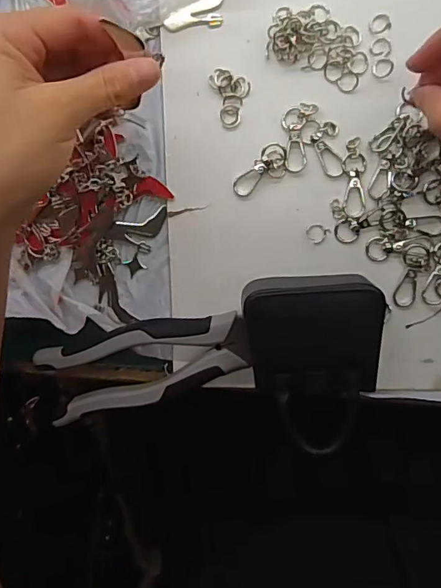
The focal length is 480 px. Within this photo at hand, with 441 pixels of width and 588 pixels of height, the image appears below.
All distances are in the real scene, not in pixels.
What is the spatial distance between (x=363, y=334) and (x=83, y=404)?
7.18 inches

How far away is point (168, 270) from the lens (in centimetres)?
32.1

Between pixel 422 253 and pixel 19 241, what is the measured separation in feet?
0.874

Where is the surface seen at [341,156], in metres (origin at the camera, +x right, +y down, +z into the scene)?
(0.075, -0.086, 0.296)

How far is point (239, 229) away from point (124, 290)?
89 millimetres

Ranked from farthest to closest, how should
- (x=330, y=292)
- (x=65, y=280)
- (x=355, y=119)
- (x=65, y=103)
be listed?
(x=65, y=280)
(x=355, y=119)
(x=330, y=292)
(x=65, y=103)

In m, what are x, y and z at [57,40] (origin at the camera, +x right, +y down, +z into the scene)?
(-0.075, -0.116, 0.211)

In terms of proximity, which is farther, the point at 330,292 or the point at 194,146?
the point at 194,146

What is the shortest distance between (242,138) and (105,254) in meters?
0.118

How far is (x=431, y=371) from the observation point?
0.310m

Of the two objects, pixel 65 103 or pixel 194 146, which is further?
pixel 194 146

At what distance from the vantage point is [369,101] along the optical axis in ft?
0.957

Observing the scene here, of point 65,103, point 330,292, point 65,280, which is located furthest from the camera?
point 65,280

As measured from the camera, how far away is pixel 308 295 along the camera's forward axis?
0.871 ft

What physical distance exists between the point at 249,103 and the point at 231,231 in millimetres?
82

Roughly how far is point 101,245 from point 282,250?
120mm

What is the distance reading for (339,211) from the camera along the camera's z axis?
301 millimetres

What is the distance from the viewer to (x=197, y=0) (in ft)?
0.959

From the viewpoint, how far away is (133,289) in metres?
0.324

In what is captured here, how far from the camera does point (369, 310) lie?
0.265m

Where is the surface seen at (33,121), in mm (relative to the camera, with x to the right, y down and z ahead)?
(-79, -73, 197)

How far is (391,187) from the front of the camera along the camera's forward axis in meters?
0.296

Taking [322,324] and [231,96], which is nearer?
[322,324]
